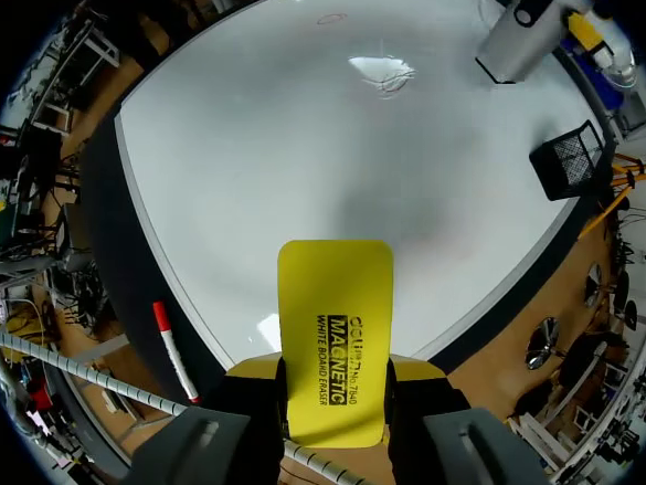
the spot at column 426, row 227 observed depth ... 21.1 centimeters
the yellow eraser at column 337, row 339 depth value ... 8.5 centimeters
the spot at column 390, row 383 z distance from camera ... 7.8 centimeters
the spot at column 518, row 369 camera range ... 21.1 centimeters
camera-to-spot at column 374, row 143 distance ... 21.5 centimeters
